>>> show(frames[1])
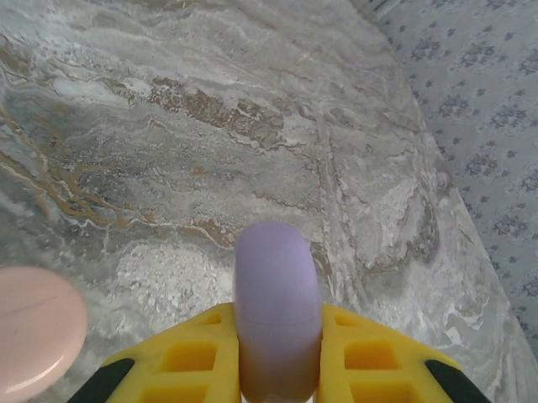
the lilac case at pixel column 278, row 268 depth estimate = 0.071 m.
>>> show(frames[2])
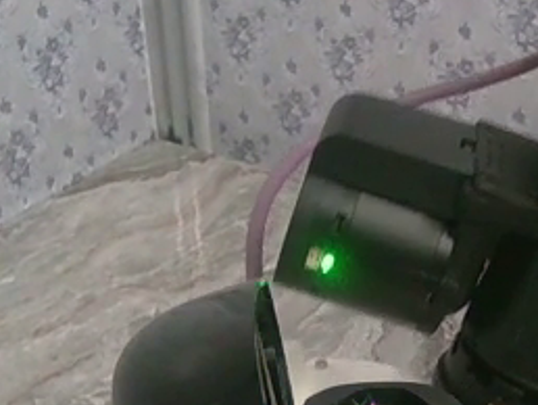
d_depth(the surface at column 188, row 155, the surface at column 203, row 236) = 0.140 m.
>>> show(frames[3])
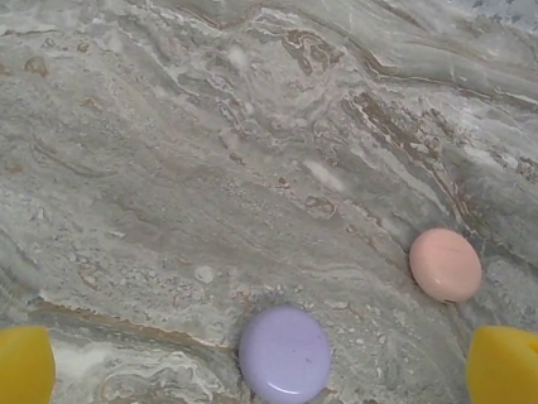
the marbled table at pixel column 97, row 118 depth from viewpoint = 0.298 m.
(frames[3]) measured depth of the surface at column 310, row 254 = 0.312 m.
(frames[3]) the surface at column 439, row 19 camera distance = 0.493 m.
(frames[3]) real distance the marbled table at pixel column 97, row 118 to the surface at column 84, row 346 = 0.136 m.
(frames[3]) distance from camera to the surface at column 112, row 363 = 0.242 m.
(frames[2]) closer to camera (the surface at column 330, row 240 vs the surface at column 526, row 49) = The surface at column 330, row 240.
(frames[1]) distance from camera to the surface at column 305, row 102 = 0.333 m.
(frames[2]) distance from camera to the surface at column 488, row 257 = 0.239 m.
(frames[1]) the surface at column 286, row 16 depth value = 0.368 m.
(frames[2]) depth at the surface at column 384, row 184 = 0.242 m.
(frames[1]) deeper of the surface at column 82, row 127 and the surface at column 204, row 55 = The surface at column 204, row 55.
